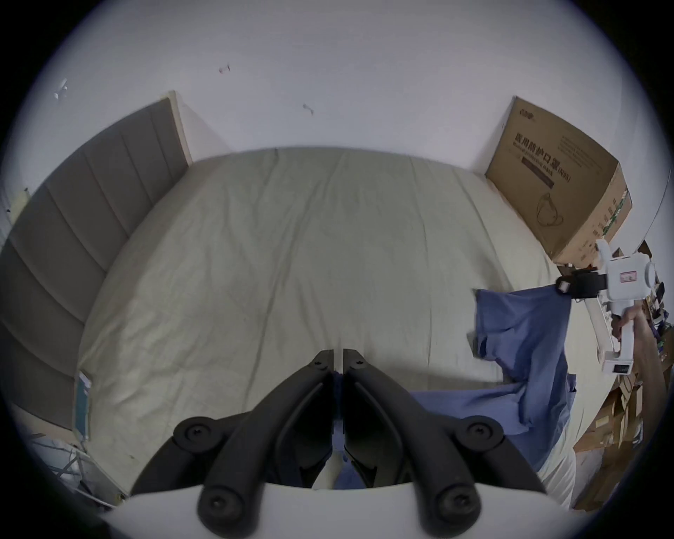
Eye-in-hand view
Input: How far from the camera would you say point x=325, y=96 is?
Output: Point x=325, y=96 sits about 57.6 cm away.
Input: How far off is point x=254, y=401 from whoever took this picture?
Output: Roughly 21.9 cm from the viewpoint.
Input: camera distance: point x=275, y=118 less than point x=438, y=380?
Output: no
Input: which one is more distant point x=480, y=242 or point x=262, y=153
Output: Probably point x=262, y=153.
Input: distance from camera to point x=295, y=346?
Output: The camera is 27.4 cm from point x=295, y=346.
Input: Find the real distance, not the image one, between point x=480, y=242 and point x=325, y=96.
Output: Straight line: 74.6 cm.
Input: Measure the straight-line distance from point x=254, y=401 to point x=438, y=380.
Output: Roughly 26.8 cm in a straight line.
